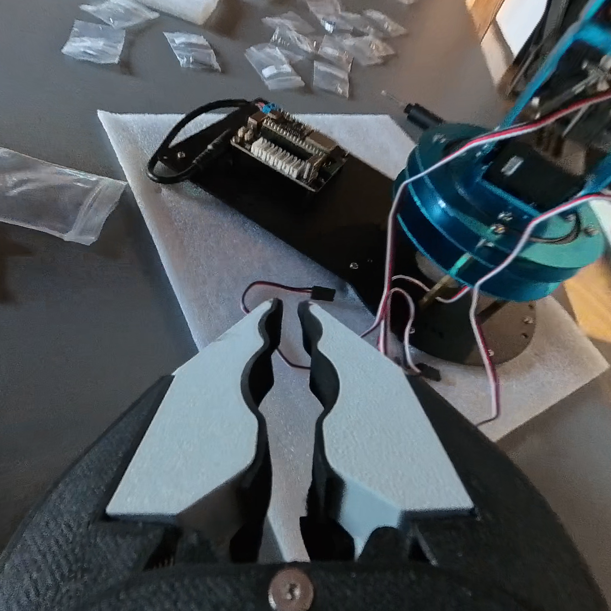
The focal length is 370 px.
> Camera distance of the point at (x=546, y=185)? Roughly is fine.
196 millimeters
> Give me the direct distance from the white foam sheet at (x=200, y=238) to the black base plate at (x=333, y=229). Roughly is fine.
92 millimeters
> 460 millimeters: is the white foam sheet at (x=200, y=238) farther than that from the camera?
no
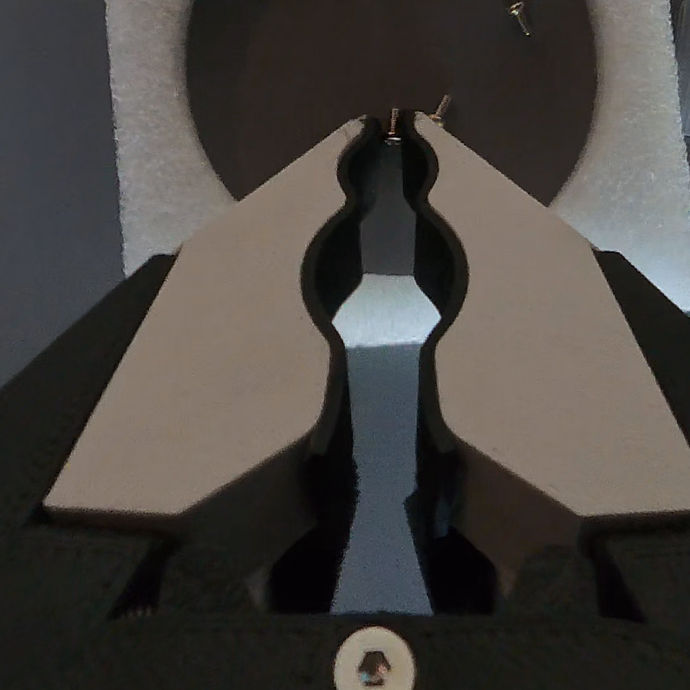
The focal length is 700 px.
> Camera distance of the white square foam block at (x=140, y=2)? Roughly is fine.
132 millimeters
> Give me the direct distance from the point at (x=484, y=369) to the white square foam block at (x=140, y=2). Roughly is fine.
105 millimeters
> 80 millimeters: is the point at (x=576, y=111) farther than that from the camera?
yes
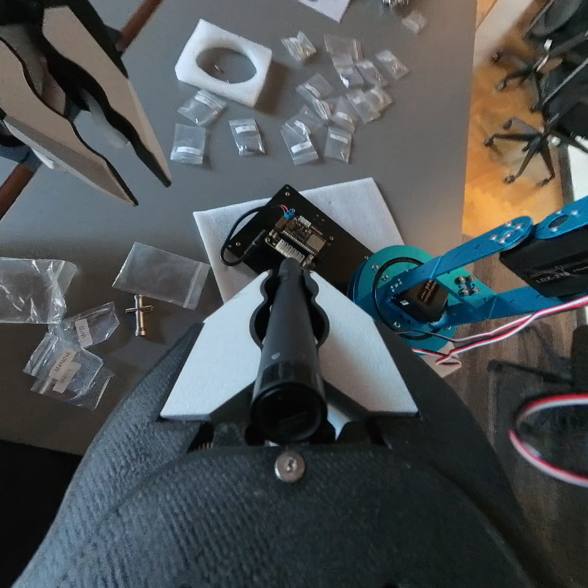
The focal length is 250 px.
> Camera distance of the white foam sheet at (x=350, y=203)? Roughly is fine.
373 millimeters
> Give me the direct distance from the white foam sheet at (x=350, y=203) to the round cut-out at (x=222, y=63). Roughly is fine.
304 millimeters
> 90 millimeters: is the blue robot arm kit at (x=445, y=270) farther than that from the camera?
yes
